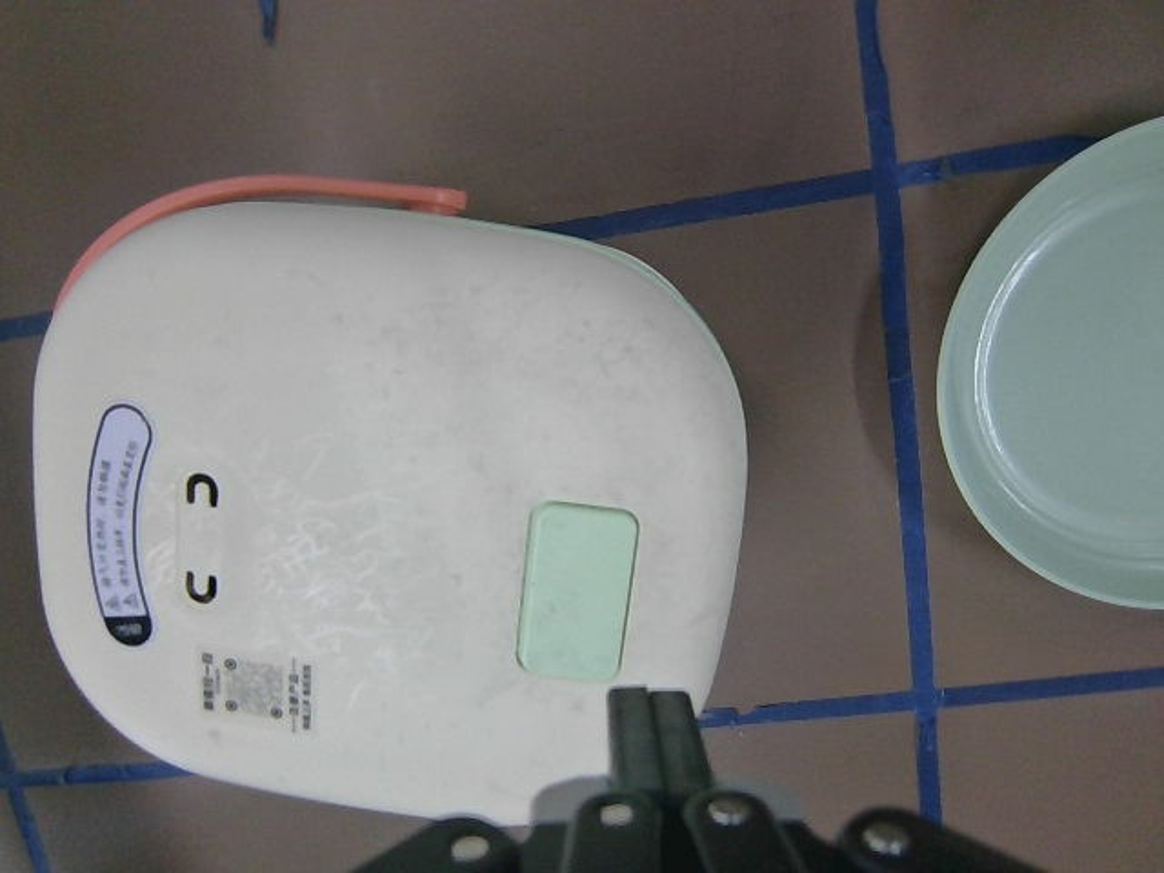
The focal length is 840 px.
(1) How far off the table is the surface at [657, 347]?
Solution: 17.6cm.
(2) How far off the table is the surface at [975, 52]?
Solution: 0.0cm.
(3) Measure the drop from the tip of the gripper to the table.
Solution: 22.9cm.
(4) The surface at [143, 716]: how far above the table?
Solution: 18.5cm.
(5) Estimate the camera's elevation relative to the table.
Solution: 37.1cm.
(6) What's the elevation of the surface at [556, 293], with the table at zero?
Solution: 17.7cm.
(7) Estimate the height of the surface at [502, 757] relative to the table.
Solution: 18.4cm.
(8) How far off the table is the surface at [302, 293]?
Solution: 18.1cm.
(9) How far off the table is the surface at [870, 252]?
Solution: 0.0cm.
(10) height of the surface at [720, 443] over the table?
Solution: 17.2cm.
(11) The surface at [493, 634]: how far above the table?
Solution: 18.5cm.
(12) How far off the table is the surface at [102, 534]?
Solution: 18.6cm.
